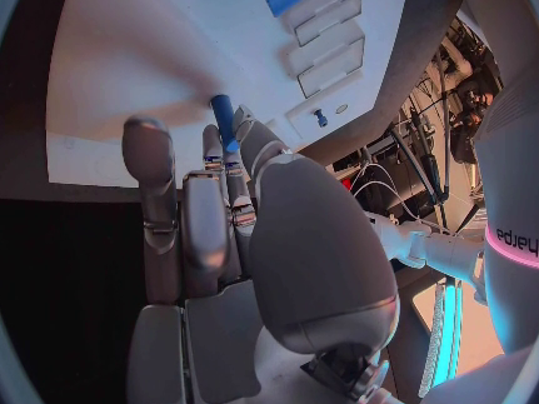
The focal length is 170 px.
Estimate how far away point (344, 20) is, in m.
0.099
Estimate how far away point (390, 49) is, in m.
0.161
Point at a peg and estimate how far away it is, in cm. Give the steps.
Pixel: (224, 119)
Opposite edges: (218, 95), (234, 151)
Apparent size = √((234 - 218)² + (151 - 95)²) = 58 px
True size ≈ 4.4 cm
Depth = focal length · true size / apparent size = 170 · 4.4 / 58 = 12.9 cm
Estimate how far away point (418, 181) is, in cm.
112.5
